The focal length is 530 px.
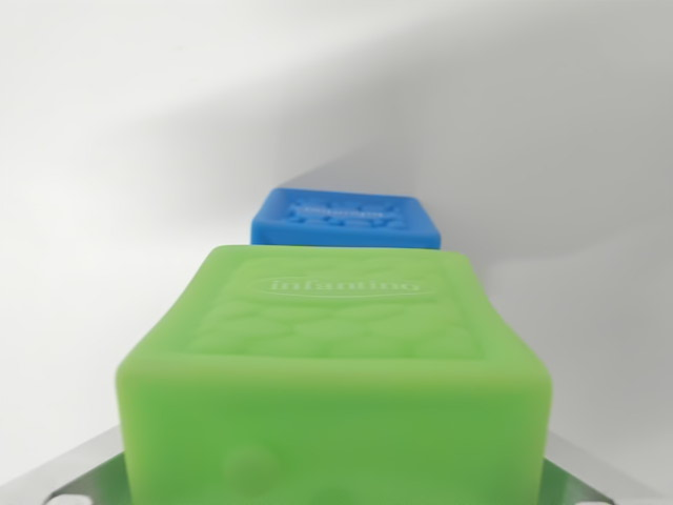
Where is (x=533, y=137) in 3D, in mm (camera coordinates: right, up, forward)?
(67, 41, 188)

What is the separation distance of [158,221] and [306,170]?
0.06 m

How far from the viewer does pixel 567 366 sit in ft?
0.70

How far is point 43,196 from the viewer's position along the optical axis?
19.5cm

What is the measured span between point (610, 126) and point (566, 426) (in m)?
0.12

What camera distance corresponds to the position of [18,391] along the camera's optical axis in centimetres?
21.8

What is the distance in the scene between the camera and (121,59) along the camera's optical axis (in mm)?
182

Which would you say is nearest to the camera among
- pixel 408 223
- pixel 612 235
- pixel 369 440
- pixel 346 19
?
pixel 369 440

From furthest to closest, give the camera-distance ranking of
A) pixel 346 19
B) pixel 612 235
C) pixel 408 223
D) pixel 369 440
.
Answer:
pixel 612 235, pixel 346 19, pixel 408 223, pixel 369 440

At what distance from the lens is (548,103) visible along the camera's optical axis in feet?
0.61

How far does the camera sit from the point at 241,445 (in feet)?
0.23

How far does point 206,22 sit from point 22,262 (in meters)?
0.11

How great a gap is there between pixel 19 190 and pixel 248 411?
170 millimetres

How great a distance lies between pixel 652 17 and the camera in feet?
0.58

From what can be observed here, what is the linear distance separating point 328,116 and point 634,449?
0.19 meters

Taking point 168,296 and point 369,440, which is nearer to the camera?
point 369,440

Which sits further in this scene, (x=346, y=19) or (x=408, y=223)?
(x=346, y=19)

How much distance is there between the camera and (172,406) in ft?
0.23

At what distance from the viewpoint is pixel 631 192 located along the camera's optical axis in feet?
0.64

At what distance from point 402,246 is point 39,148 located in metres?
0.14

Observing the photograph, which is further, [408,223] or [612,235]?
[612,235]

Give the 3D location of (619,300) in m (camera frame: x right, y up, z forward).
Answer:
(0.106, -0.018, 0.206)

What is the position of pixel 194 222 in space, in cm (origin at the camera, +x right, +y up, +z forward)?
(-5.6, 1.2, 19.8)
